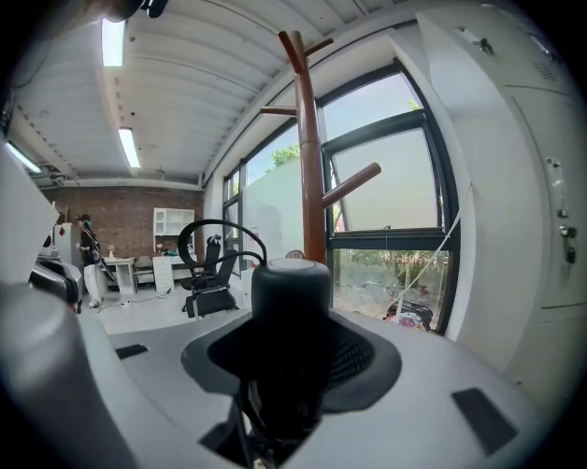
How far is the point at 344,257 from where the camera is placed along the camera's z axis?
1120 millimetres

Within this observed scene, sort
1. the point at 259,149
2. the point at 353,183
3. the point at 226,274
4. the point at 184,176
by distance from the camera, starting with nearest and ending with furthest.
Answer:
the point at 353,183 < the point at 226,274 < the point at 259,149 < the point at 184,176

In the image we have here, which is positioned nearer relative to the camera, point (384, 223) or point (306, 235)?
point (306, 235)

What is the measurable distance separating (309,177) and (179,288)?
368.5 centimetres

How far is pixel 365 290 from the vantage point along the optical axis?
3.243ft

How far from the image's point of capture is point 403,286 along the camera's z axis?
2.594 ft

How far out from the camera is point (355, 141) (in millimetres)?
975

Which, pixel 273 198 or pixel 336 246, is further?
pixel 273 198

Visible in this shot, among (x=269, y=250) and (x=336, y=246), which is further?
(x=336, y=246)

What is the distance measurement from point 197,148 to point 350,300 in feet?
11.323

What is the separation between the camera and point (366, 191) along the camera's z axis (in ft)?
3.376

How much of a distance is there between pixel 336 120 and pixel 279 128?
85.5cm

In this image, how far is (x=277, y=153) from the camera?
1765mm

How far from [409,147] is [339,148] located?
55.6 cm

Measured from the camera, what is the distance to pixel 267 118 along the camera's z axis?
1455mm

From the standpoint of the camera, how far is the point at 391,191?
0.890 meters

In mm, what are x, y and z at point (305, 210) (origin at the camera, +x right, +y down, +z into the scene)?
(16, -33, 191)

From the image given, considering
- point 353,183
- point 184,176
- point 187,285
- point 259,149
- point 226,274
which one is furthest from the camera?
point 184,176

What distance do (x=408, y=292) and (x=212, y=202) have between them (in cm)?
348.1

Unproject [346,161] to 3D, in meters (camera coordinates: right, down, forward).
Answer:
(0.460, -0.643, 1.113)

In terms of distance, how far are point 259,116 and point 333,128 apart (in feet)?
3.206

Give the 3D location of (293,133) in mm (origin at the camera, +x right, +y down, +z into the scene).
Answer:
(-6, -1258, 1536)

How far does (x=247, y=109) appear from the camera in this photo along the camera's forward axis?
58.32 inches
